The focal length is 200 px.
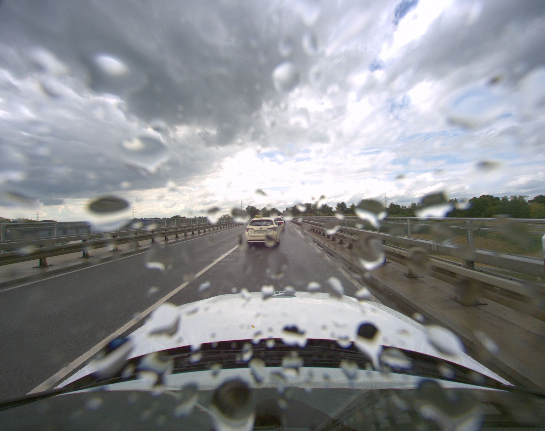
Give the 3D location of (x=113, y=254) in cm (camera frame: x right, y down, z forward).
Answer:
(-652, 157, 816)

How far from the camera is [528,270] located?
93.6ft

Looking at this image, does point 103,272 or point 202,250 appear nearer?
point 103,272

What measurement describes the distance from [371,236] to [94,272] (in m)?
8.10

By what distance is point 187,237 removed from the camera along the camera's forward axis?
14765mm

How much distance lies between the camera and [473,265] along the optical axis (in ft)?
103

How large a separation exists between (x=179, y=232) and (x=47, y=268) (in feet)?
26.3

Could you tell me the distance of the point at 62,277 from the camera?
17.4ft

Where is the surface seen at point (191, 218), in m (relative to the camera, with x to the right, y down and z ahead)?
(-9.99, 0.49, 23.89)

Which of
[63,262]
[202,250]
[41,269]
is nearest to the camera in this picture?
[41,269]

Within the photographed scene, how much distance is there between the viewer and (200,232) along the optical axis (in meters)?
18.3

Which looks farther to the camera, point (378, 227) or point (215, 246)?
point (215, 246)

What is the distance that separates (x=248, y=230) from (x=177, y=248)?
11.8 ft

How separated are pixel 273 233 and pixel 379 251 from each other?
5177 mm

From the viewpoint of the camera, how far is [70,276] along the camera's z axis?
5332 mm

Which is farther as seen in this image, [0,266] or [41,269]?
[41,269]

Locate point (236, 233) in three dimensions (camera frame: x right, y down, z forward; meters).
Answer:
(-3.60, 1.69, 18.41)

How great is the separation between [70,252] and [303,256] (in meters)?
7.75

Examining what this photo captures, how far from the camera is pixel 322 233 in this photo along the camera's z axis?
45.6 ft

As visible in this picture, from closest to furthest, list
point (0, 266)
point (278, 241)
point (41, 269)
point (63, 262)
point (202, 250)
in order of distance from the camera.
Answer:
point (0, 266) < point (41, 269) < point (63, 262) < point (202, 250) < point (278, 241)

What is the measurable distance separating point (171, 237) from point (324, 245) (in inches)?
439

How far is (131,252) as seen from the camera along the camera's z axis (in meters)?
8.72

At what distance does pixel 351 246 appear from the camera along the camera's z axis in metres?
8.53
